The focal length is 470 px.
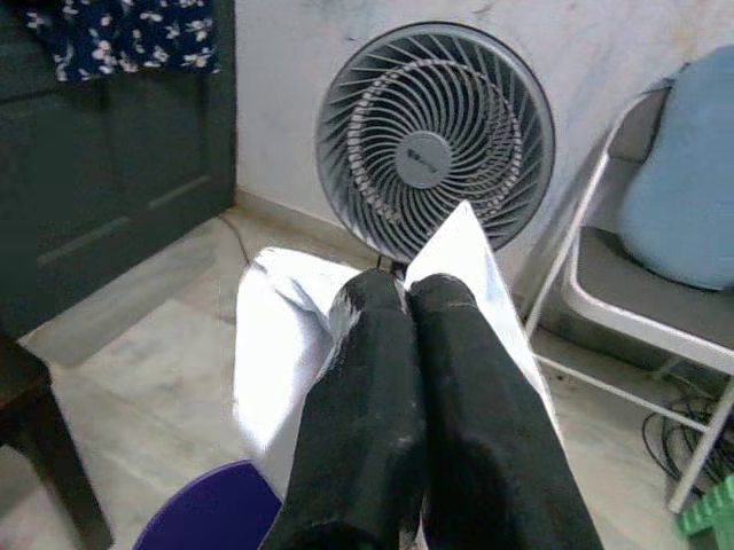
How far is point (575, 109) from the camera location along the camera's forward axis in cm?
102.6

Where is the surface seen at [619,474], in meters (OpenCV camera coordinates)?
(0.519, 0.417, 0.954)

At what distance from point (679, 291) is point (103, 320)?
1.21 m

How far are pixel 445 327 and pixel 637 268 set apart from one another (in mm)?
974

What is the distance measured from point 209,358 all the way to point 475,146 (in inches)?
31.37

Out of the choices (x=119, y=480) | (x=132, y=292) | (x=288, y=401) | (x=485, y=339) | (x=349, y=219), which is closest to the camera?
(x=485, y=339)

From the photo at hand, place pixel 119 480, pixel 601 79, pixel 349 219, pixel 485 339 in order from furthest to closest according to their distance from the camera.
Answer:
pixel 601 79 → pixel 119 480 → pixel 349 219 → pixel 485 339

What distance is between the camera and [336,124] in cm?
50.9

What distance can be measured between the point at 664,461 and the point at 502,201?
85.3 cm

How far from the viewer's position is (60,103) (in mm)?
910

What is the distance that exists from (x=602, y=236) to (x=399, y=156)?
2.206ft

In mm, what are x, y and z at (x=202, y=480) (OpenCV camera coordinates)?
(-195, 249, 554)

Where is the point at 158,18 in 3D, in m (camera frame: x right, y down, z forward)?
(-0.441, -0.538, 0.986)

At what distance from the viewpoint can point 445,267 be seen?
0.12 meters

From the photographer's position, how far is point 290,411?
0.10 metres

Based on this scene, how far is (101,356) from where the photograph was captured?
0.99m

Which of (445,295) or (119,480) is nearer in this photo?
(445,295)

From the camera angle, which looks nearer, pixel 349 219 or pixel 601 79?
pixel 349 219

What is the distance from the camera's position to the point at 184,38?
1018 millimetres

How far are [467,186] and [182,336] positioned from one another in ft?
2.70

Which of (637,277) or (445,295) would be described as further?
(637,277)

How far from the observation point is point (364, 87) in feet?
1.59

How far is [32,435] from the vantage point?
53.0 centimetres
